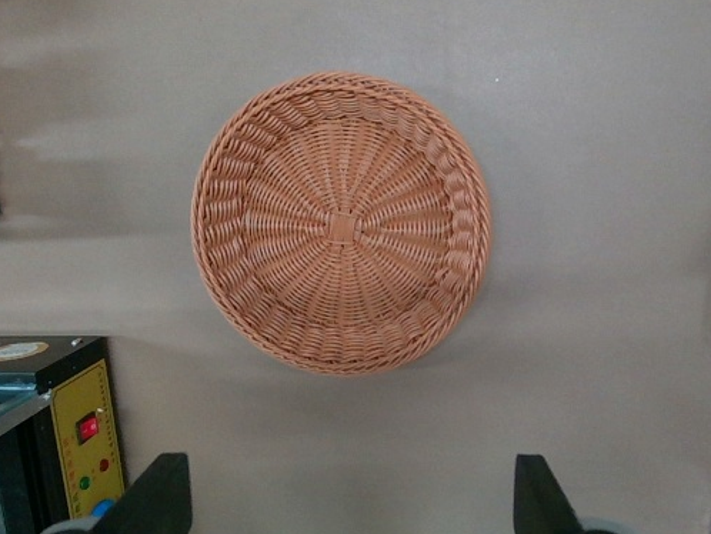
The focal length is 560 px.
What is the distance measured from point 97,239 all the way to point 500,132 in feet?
1.471

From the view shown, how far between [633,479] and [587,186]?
13.28 inches

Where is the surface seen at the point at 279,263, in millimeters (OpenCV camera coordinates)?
(-80, -3, 598)

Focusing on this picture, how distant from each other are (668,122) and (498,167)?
0.562 ft

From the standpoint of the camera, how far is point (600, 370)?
1.908 feet

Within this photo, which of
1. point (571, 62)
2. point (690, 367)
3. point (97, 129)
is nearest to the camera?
point (571, 62)

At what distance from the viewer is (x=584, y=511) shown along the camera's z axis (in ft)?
2.013

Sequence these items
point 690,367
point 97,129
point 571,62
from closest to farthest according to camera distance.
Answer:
point 571,62 < point 690,367 < point 97,129

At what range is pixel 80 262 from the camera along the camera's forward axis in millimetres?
640

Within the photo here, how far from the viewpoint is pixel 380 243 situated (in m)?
0.581

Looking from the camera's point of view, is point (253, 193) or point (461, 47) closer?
point (461, 47)

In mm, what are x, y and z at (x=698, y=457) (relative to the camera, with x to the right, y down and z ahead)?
(385, 214, 583)

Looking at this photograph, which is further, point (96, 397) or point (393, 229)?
point (96, 397)

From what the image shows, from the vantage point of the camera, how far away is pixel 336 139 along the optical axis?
566 mm

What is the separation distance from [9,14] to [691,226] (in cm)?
72.9

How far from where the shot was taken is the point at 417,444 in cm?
62.6

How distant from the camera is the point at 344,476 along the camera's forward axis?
646 millimetres

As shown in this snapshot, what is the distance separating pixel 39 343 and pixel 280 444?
285 mm

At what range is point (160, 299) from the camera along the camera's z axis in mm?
635

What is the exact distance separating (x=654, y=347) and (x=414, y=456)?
29.2cm

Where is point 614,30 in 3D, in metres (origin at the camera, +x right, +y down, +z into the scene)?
(0.249, -0.227, 0.520)

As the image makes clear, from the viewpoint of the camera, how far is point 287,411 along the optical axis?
0.640 metres
